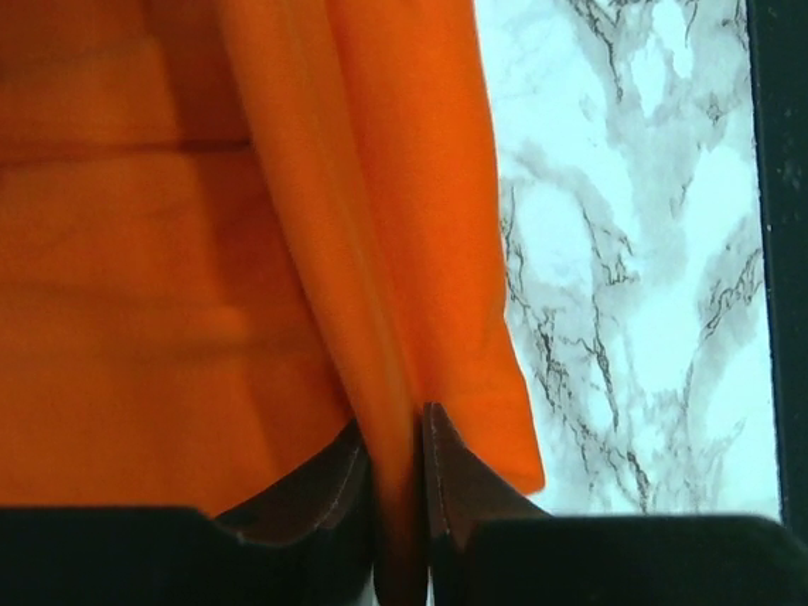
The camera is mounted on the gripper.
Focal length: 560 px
**Question:** How far must you still advance to be level with the orange fabric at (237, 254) in centimeters?
**Answer:** 2.5

**Question:** Is the orange fabric right of the gripper or left of it?
**Answer:** left

